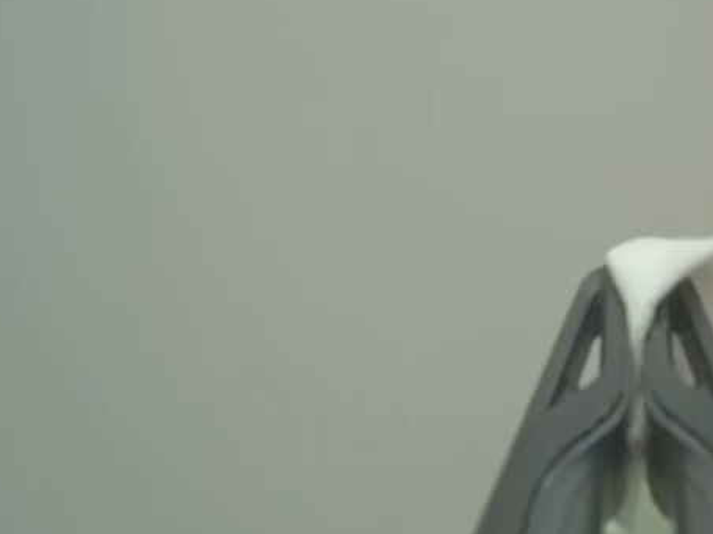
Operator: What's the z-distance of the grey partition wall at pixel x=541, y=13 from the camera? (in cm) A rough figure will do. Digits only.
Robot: 38
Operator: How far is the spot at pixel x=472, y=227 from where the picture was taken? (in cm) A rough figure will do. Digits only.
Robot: 41
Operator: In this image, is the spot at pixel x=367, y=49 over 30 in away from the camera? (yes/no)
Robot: no
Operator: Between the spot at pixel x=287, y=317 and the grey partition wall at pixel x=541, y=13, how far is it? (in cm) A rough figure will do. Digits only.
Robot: 21
